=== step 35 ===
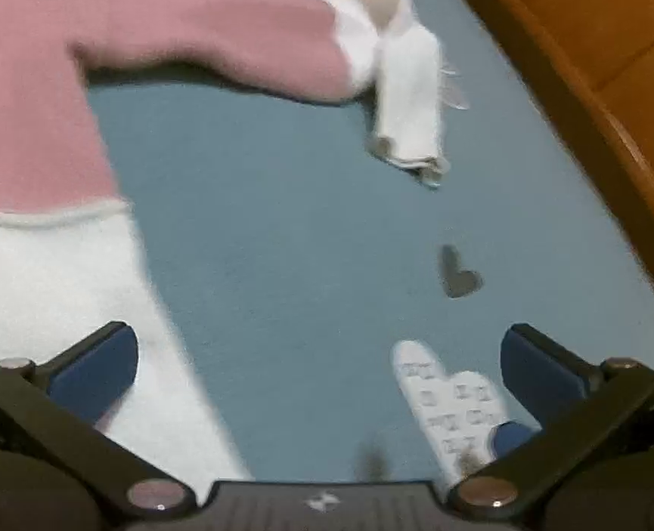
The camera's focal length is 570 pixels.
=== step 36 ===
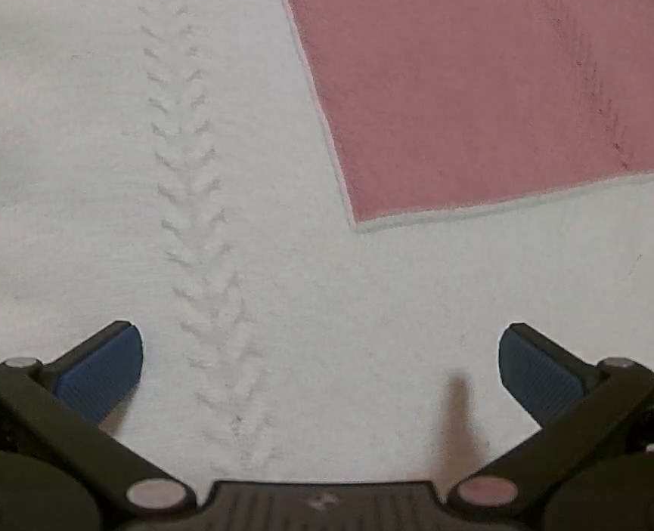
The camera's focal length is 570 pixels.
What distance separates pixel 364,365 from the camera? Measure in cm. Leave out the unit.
17.7
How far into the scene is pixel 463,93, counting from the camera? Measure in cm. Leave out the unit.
23.6
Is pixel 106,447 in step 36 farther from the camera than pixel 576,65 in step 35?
No.
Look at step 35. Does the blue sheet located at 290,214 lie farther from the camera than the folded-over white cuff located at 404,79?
No.
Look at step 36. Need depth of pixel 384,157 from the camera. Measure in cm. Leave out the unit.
20.7
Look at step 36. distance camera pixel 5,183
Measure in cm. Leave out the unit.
14.9
